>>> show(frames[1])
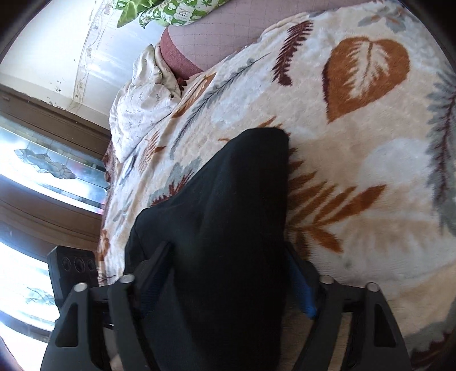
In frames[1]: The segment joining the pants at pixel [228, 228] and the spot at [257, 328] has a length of 6.3 cm.
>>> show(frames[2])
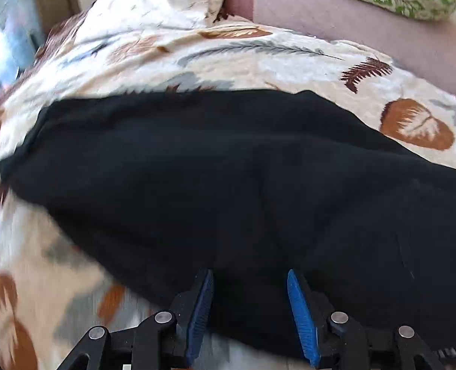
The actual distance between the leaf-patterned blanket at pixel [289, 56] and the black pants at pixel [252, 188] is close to 27.1 cm.
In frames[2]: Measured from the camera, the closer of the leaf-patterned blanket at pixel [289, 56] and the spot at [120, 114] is the spot at [120, 114].
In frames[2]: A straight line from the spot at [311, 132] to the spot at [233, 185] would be 8.5 cm long.
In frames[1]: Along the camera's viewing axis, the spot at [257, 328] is 7.9 cm out.
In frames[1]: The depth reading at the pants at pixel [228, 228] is 9.7 cm.
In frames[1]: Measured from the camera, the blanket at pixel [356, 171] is 9.7 cm away.
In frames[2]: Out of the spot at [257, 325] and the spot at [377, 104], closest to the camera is the spot at [257, 325].
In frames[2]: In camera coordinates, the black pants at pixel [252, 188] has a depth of 13.7 cm.
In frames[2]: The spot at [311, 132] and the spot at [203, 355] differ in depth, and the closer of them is the spot at [203, 355].
